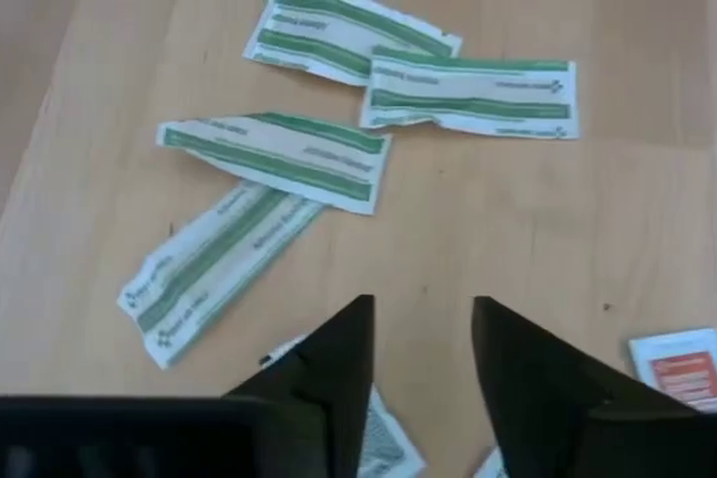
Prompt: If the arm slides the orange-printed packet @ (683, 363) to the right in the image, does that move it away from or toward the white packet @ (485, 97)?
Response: away from

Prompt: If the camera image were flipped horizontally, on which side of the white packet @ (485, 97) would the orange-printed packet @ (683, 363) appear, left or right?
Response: left

